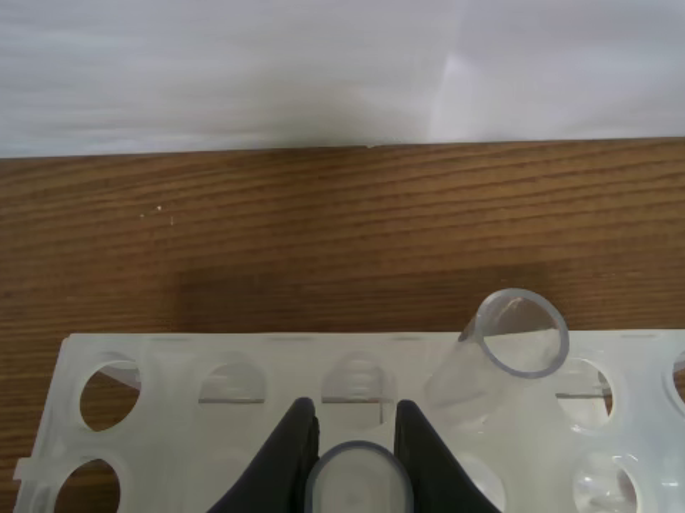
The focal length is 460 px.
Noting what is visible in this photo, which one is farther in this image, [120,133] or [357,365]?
[120,133]

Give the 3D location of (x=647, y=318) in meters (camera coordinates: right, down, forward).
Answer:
(0.149, 0.030, 0.219)

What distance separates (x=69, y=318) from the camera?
22.4 cm

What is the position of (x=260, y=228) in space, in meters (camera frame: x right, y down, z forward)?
(-0.043, -0.015, 0.244)

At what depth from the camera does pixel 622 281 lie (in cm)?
22.8

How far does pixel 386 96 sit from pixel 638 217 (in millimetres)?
152

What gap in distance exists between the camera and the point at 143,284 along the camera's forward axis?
232 millimetres

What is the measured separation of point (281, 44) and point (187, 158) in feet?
0.303

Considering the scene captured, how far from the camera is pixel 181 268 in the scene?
0.771 feet

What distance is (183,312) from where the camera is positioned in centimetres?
22.4

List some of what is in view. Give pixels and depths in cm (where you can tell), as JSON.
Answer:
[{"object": "clear test tube", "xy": [357, 478]}, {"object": "white wall", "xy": [364, 64], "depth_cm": 21.9}, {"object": "clear plastic rack", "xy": [393, 413]}]

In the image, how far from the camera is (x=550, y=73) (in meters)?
0.227

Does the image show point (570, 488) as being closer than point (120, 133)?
Yes

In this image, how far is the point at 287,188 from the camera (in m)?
0.255

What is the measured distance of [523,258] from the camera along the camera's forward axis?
23.4 centimetres

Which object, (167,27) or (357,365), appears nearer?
(357,365)

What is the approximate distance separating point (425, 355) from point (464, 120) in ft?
0.575

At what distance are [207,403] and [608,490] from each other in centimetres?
10.1
